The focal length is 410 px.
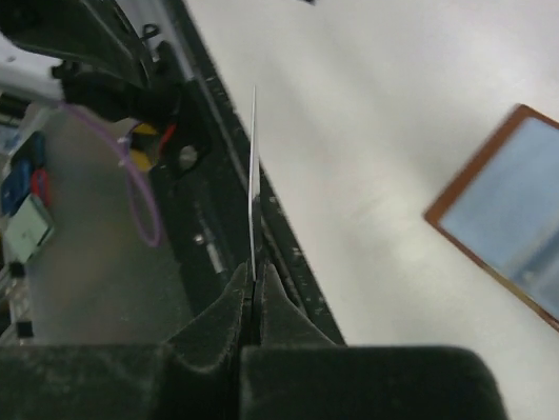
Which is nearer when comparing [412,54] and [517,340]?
[517,340]

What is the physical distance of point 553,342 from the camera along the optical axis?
10.13 inches

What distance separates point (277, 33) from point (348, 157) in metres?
0.172

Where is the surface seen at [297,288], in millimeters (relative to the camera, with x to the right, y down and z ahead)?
(16, 73, 382)

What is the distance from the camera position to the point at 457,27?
1.058 ft

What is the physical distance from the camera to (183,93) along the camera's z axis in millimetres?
516

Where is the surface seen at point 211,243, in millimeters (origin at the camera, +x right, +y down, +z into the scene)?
(-76, 37, 458)

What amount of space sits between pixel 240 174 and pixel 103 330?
31.2cm

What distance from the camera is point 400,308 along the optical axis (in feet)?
1.049

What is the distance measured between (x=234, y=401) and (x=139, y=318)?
513 mm

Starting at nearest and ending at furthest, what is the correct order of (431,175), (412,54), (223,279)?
(431,175)
(412,54)
(223,279)

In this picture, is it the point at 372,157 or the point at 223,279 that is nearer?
the point at 372,157

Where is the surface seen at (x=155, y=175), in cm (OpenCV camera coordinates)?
(-16.2, -4.5, 53.8)

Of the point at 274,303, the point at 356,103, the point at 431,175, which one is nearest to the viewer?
the point at 274,303

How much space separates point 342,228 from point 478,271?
11.4cm

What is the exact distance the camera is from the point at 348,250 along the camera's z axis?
355 mm

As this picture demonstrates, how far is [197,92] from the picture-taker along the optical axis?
0.507 m

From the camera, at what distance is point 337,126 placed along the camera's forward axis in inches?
14.89

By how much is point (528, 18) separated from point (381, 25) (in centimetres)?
11.6

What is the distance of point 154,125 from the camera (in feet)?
1.714

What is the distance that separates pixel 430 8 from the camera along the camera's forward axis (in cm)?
33.8

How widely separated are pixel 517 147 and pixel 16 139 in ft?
2.976

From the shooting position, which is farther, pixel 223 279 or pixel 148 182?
pixel 148 182
